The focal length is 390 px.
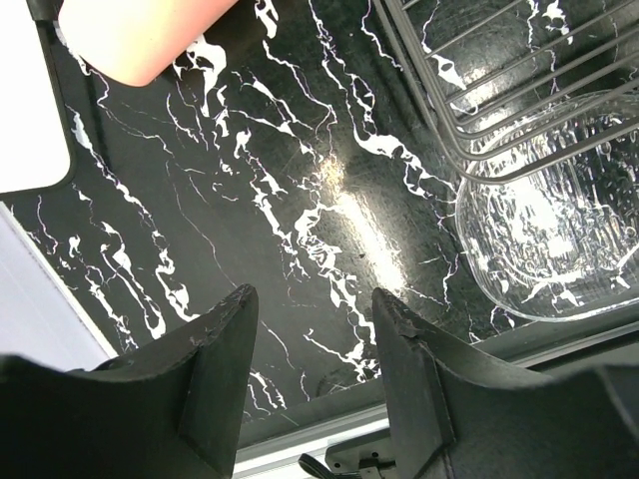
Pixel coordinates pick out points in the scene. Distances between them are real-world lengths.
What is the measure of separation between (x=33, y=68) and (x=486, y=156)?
323 mm

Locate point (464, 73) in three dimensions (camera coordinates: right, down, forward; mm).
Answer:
(94, -111, 252)

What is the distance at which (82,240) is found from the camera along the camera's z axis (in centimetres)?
34.7

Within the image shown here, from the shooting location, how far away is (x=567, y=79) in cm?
24.3

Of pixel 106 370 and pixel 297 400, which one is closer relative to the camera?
pixel 106 370

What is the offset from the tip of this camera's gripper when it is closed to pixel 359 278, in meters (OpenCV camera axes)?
(0.033, 0.009, 0.163)

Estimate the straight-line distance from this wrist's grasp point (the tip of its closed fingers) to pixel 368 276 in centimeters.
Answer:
16.6

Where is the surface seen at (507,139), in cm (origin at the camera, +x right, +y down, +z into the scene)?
(12.6, -7.0, 26.0)

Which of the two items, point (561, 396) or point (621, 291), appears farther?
point (621, 291)

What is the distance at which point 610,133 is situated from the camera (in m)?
0.249

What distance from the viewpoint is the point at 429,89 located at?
259 millimetres

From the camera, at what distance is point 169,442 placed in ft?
0.203

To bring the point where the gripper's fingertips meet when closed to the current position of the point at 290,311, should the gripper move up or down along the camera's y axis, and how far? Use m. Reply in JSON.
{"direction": "down", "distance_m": 0.039}

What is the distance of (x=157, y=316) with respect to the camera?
360 mm

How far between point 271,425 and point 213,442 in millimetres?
340

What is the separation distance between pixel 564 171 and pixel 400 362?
9.04 inches

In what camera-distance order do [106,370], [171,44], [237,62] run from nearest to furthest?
[106,370]
[171,44]
[237,62]

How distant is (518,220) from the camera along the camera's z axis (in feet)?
0.906

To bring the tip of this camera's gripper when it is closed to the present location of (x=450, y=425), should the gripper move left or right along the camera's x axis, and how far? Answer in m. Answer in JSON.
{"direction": "right", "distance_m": 0.024}

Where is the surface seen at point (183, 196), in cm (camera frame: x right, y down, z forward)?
(-11.2, -3.8, 31.6)

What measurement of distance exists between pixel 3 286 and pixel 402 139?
0.400m

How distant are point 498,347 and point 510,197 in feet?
0.412

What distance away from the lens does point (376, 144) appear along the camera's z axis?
0.276 metres

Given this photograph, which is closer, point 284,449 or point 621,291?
point 621,291

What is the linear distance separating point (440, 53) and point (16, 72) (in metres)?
0.287

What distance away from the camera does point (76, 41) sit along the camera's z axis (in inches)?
8.96

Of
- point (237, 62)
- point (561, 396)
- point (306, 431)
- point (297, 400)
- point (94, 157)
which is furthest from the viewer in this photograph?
point (306, 431)
